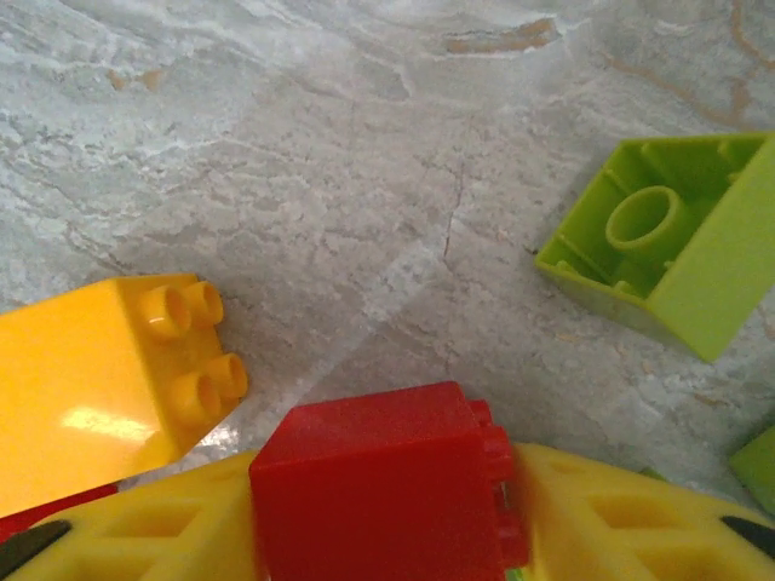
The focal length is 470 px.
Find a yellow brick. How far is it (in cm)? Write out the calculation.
Pixel: (109, 375)
Endpoints: (74, 290), (133, 475)
Size in pixels = √((133 - 74)² + (475 - 290)²) = 194 px
Physical size ≈ 3.1 cm
Depth = focal length · physical size / size in pixels = 470 · 3.1 / 194 = 7.5 cm
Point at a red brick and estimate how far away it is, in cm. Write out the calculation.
Pixel: (382, 484)
Endpoints: (253, 501), (514, 477)
Size in pixels = √((514 - 253)² + (501 - 477)²) = 262 px
Physical size ≈ 4.3 cm
Depth = focal length · physical size / size in pixels = 470 · 4.3 / 262 = 7.7 cm
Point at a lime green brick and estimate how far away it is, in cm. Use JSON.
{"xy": [672, 236], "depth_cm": 7.9}
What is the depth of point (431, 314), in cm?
10.5
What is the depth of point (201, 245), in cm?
10.5
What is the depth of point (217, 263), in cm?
10.6
